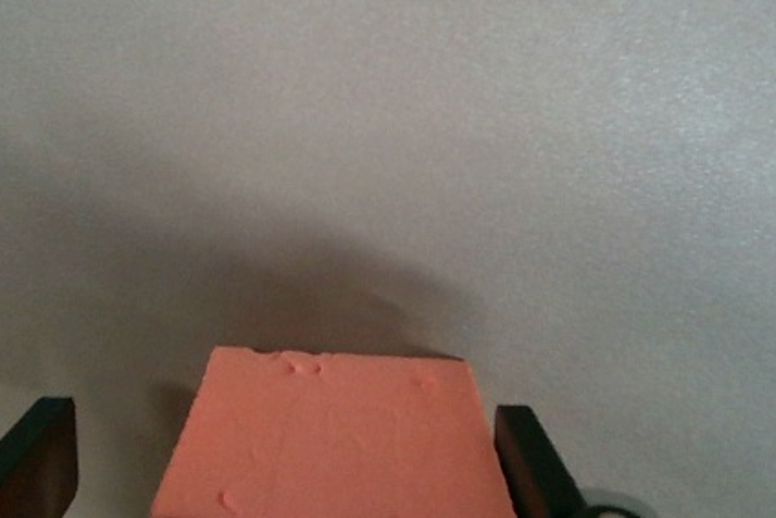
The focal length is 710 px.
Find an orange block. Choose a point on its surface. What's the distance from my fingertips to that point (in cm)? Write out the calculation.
Where the fingertips would meet: pixel (285, 440), depth ≈ 16.4 cm
Orange block: pixel (334, 476), depth ≈ 12.8 cm
Forward = object depth - fingertip depth = 12.8 - 16.4 = -3.6 cm
Right of the fingertips ≈ 1.1 cm
Down from the fingertips ≈ -0.7 cm
Distance = √(forward² + right² + down²) = √((-3.6)² + 1.1² + (-0.7)²) = 3.8 cm
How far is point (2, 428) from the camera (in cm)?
17.8
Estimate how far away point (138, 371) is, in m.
0.174
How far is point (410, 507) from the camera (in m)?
0.122
